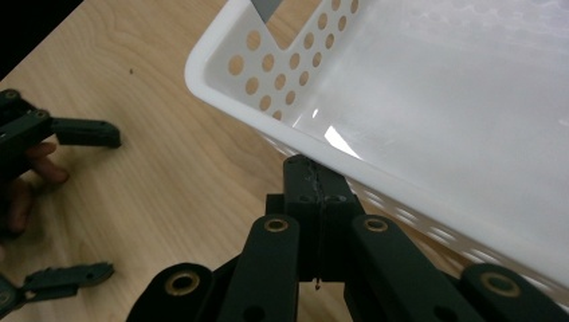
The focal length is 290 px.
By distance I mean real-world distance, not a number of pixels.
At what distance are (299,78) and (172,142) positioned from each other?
0.102 m

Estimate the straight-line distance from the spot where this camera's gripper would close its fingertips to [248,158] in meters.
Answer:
0.077

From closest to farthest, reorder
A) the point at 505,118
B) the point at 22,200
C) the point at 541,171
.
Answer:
the point at 541,171 < the point at 505,118 < the point at 22,200

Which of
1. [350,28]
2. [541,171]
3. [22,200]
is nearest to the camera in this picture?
[541,171]

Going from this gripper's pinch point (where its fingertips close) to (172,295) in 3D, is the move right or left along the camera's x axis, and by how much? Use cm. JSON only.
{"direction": "left", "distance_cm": 2.9}

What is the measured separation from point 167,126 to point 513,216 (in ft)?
0.693

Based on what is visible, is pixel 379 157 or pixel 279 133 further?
pixel 379 157

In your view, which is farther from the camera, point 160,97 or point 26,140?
point 160,97

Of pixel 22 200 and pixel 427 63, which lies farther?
pixel 22 200

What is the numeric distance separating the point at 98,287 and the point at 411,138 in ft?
0.696

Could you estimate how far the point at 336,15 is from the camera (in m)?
0.174

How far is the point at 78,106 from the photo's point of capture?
265 mm

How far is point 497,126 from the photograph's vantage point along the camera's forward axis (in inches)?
5.61

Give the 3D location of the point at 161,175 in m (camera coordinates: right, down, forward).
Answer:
(-0.085, 0.010, 0.202)

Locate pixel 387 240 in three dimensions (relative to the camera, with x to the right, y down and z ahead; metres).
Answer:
(0.023, 0.018, 0.064)

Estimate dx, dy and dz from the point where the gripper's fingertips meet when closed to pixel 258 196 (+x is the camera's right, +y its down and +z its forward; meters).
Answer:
(-0.024, 0.014, 0.059)

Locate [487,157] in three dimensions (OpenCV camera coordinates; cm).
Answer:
(9.2, -0.1, 13.1)

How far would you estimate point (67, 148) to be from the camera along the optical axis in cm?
24.8

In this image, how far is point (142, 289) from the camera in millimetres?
176

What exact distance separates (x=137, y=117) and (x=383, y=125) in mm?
186

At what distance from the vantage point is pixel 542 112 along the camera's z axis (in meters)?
0.138

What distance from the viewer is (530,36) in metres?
0.152

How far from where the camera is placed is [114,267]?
0.188 meters

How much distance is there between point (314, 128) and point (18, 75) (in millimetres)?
355

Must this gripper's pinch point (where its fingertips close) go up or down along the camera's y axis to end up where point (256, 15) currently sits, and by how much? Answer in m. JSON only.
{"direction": "up", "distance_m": 0.065}

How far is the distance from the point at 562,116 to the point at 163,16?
30.0cm

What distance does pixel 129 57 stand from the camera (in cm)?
26.6
